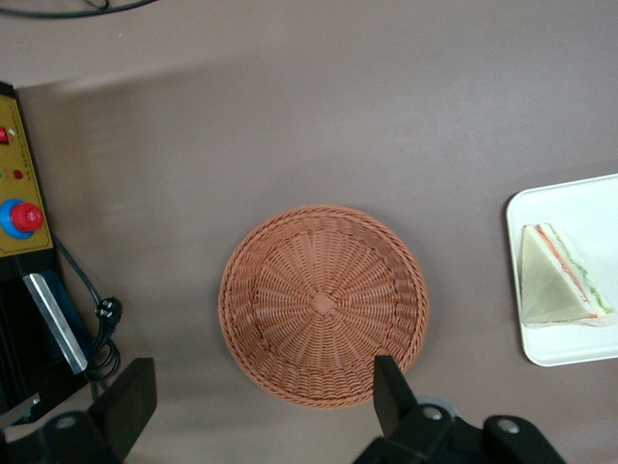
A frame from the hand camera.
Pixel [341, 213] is 51 millimeters above the tabletop.
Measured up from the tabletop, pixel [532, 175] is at 0 millimeters.
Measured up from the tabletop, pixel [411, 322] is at 43 millimeters.
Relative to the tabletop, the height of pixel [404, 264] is 50 millimeters.
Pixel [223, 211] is 0 millimeters above the tabletop.
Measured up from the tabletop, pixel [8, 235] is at 88 millimeters.
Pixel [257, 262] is 22 millimeters above the tabletop.
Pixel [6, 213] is 89 millimeters above the tabletop.
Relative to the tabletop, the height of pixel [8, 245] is 90 millimeters.
